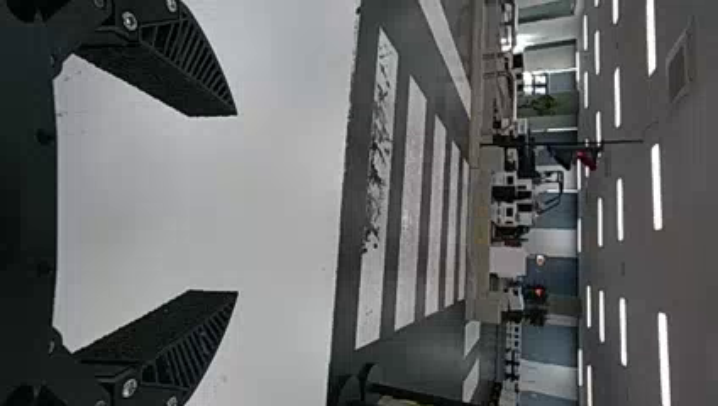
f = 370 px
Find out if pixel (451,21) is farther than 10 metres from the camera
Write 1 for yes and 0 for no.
0
